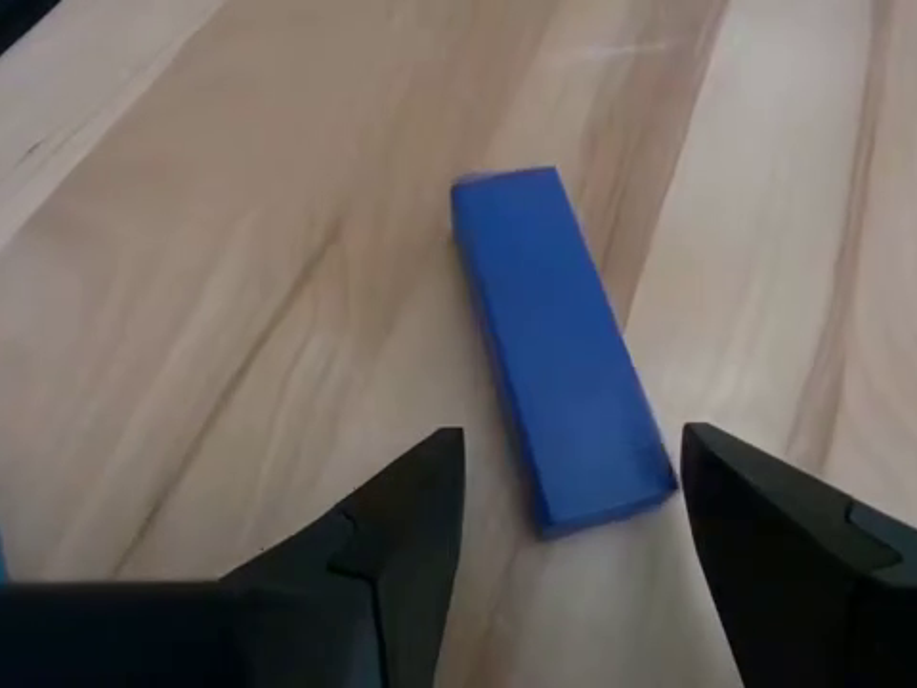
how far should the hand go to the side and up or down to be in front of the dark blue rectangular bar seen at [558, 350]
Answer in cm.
0.2 to the left and 1.5 up
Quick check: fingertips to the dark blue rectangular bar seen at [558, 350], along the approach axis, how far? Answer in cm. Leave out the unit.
1.2
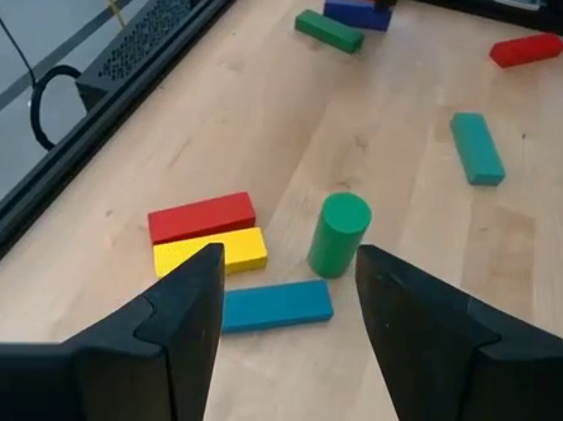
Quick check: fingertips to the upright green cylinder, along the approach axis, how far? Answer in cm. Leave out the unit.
12.2
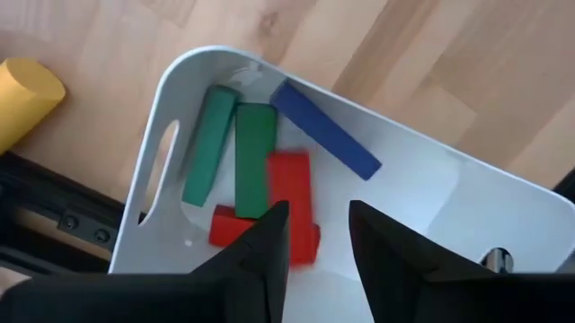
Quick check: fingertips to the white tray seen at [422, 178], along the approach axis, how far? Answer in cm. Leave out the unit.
9.6
